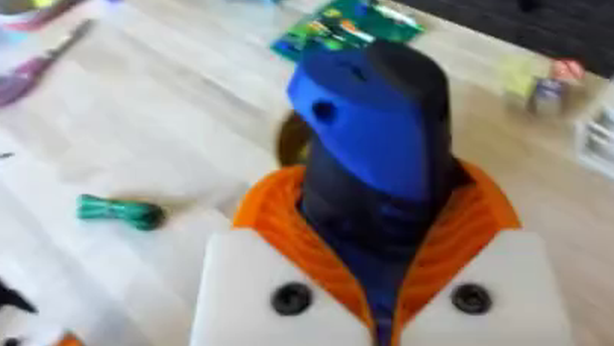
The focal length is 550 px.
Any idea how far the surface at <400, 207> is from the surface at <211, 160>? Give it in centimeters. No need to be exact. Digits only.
61

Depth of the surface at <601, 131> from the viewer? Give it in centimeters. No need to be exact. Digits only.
58

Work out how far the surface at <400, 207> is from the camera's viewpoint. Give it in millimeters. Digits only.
169

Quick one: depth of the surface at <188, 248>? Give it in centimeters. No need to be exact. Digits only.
65

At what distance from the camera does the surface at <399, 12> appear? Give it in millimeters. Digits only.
882

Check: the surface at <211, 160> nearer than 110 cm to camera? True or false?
true

